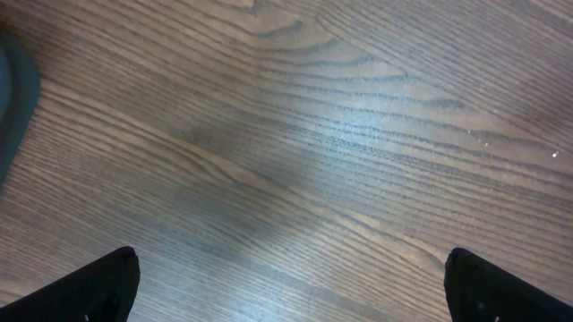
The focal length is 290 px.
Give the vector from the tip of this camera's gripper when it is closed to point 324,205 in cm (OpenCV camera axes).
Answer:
(3.0, 0.2, 14.5)

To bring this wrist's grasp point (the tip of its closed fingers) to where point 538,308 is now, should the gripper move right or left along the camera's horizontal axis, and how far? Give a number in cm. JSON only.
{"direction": "right", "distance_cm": 5.0}

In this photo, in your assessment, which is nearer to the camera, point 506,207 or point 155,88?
point 155,88

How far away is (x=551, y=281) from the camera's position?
0.840ft

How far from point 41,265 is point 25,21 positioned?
0.192 meters

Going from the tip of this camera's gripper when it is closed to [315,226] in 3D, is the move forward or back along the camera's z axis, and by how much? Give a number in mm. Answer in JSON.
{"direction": "forward", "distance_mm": 147}

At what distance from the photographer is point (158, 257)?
24.1 centimetres

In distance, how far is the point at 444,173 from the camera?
241 mm

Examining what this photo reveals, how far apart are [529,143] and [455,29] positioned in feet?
0.373

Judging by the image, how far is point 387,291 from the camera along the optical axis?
0.827 ft

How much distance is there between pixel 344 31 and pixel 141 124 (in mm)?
174

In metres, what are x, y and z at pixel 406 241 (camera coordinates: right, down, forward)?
(0.100, 0.067, 0.247)

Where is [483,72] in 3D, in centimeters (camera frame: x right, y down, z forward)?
(15.6, -7.3, 23.1)

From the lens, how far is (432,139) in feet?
0.776

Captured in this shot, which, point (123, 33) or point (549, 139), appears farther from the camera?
point (549, 139)

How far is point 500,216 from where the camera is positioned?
247 millimetres

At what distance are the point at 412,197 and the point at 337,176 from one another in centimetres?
6.6

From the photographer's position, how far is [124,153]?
23.0cm

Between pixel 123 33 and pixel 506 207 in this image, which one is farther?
pixel 506 207

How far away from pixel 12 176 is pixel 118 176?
84mm

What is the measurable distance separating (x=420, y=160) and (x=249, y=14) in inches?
7.02

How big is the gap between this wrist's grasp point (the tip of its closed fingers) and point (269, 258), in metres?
0.157

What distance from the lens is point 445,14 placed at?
22.5cm

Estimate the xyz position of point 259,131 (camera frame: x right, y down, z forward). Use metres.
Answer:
(-0.024, -0.025, 0.231)

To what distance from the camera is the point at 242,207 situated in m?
0.238
